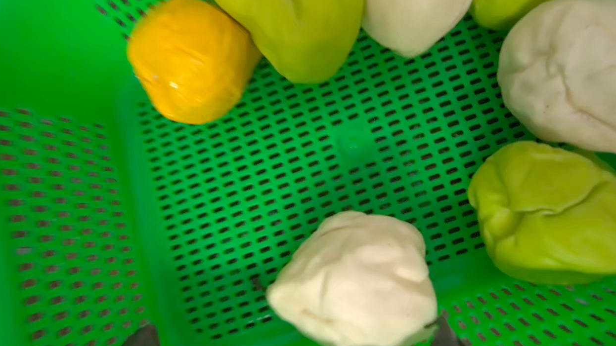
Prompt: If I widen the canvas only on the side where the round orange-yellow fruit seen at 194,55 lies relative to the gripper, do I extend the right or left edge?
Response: Left

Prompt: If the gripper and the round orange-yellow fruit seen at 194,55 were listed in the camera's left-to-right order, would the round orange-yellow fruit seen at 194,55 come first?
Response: Yes

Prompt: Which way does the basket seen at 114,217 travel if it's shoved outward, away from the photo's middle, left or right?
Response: Left

